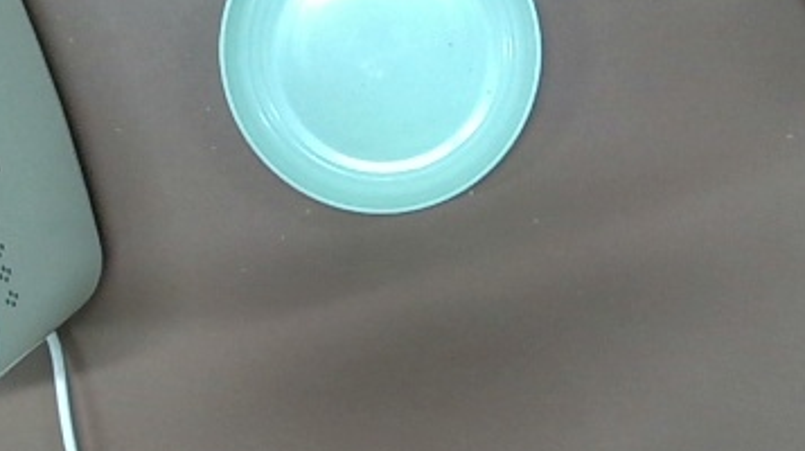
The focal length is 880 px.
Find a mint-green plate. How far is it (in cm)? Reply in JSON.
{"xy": [382, 28], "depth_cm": 55.4}
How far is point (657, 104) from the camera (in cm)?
57.2
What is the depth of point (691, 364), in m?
0.609
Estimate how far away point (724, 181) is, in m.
0.583
